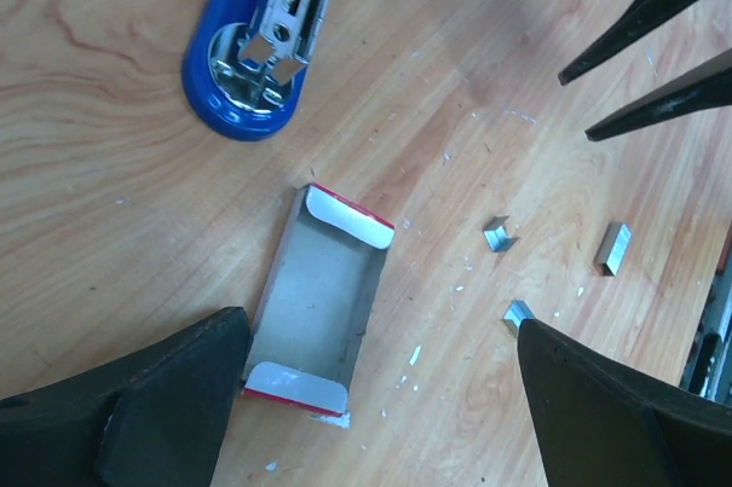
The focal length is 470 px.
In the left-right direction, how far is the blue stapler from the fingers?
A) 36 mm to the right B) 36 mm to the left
B)

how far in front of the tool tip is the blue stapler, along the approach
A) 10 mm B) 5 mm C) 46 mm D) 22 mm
C)

